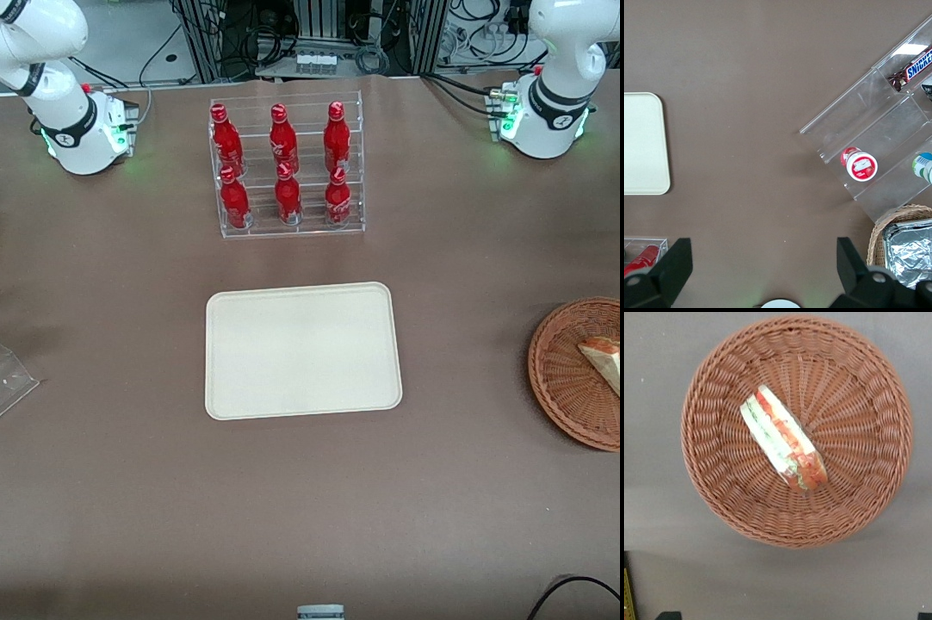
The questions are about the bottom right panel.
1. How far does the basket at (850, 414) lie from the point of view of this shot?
53.7 cm
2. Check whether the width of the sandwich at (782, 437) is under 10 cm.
yes
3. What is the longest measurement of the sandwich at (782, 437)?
14.7 cm
